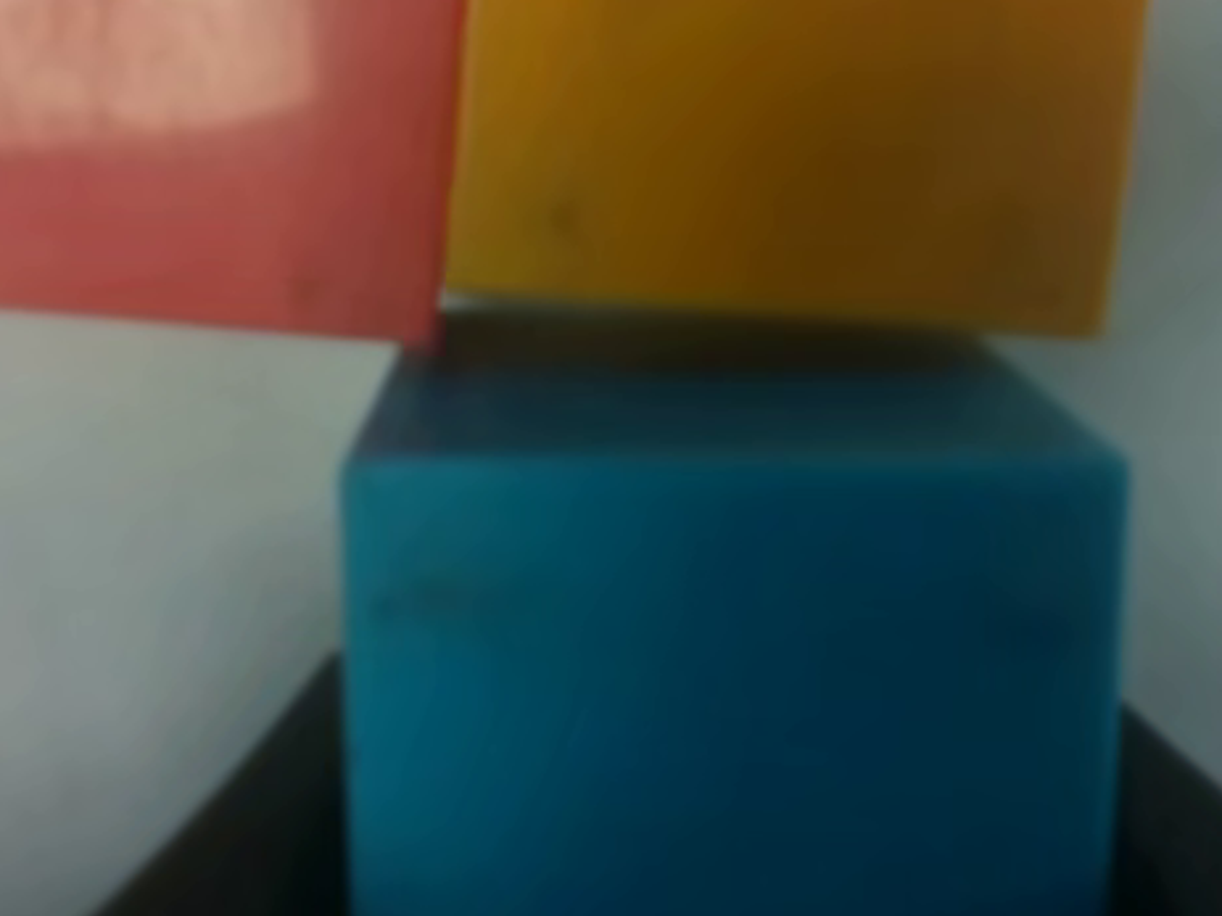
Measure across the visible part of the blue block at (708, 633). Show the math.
Real size ≈ 4.2 cm
Opposite edges: (347, 633), (1117, 633)
Size in the image = 1117 - 347 = 770 px
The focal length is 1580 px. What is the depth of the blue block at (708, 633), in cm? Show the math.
Distance = focal length * real size / size in the image = 1580 * 4.2 / 770 = 8.6 cm
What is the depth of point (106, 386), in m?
0.131
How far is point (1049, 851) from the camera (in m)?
0.091
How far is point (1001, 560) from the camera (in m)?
0.087
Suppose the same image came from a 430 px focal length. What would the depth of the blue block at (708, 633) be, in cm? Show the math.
Distance = focal length * real size / size in the image = 430 * 4.2 / 770 = 2.3 cm
